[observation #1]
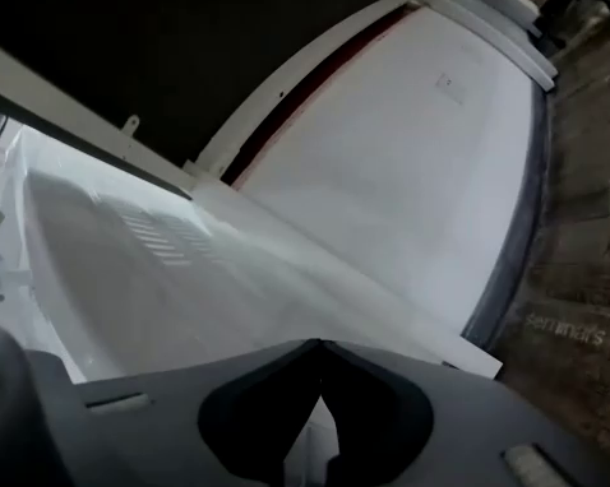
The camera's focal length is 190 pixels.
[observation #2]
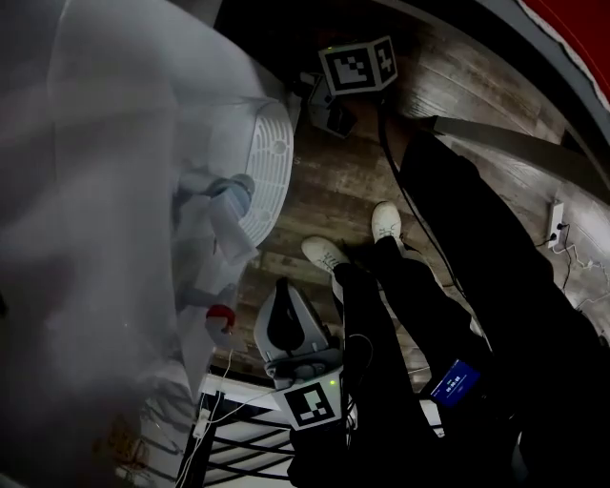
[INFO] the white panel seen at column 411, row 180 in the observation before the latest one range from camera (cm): 33
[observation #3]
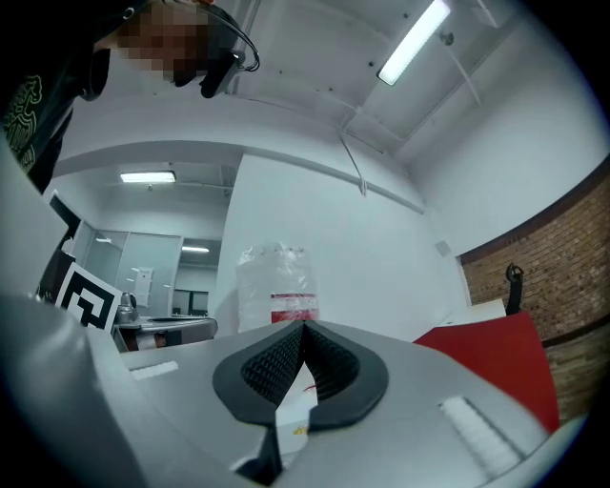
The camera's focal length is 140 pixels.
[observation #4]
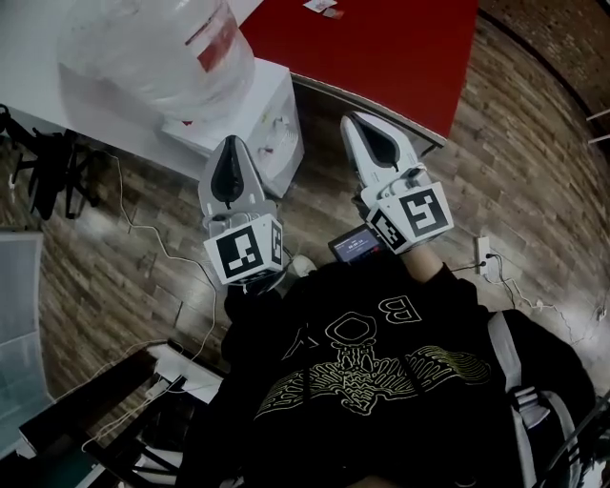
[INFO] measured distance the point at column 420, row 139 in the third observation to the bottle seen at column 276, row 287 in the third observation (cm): 258
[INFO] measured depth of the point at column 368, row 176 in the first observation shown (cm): 34
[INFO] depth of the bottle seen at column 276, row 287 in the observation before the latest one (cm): 36
